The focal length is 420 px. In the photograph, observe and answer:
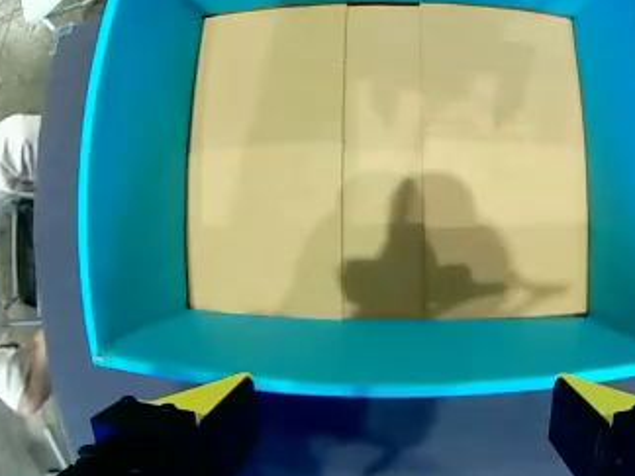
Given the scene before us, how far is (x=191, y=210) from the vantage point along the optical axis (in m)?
0.369

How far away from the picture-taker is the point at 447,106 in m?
0.321

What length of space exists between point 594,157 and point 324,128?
0.230 metres

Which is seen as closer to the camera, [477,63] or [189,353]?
[189,353]

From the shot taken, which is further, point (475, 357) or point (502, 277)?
point (502, 277)

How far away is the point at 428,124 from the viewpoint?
0.325 meters

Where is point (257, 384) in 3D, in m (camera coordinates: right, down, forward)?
(-0.035, 0.079, 0.216)

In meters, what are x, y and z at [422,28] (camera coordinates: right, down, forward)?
(0.085, -0.184, 0.322)

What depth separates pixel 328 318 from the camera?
0.346m

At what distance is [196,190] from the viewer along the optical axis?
1.206 ft

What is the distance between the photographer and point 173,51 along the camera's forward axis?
323 millimetres

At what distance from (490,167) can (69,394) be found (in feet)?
1.742

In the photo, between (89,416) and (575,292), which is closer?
(575,292)

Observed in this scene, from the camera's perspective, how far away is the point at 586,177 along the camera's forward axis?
29.8 cm

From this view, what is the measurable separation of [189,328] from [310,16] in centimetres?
28.5

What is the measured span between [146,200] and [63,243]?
191 mm

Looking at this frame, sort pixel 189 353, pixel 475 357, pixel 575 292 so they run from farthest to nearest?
pixel 575 292, pixel 189 353, pixel 475 357

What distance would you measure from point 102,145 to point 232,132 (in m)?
0.133

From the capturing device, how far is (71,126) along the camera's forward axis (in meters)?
0.405

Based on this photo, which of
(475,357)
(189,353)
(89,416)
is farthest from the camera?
(89,416)

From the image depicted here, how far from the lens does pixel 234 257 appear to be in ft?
1.186

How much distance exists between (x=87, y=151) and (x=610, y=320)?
396mm

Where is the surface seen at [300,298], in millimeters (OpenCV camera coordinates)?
(-15, 51, 350)
